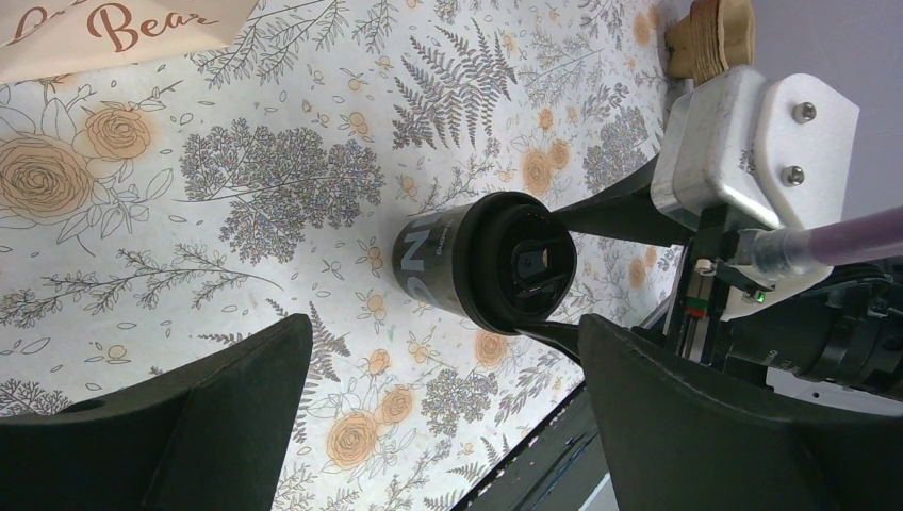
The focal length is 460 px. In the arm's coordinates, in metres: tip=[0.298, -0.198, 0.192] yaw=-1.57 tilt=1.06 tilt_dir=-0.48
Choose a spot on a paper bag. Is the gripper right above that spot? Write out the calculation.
Paper bag: pixel (64, 36)
Going straight down, the gripper lands at: (265, 291)
Offset right in the image: about -0.099 m
Offset up in the image: about 0.121 m
Image right, in the arm's axes = (cos(yaw), sin(yaw)) = (cos(-1.57), sin(-1.57)) = (0.001, -1.000)
Image up, in the arm's axes = (-sin(yaw), cos(yaw)) = (1.000, 0.001)
Move = offset right * image right + offset up * image up = -0.099 * (0.001, -1.000) + 0.121 * (1.000, 0.001) = (0.121, 0.099) m
Goal = tip + move = (0.298, -0.198) + (0.121, 0.099) = (0.419, -0.099) m
Distance to move = sqrt(0.121^2 + 0.099^2) = 0.156 m
Lined up (within 0.02 m)? 0.156 >= 0.02, so no
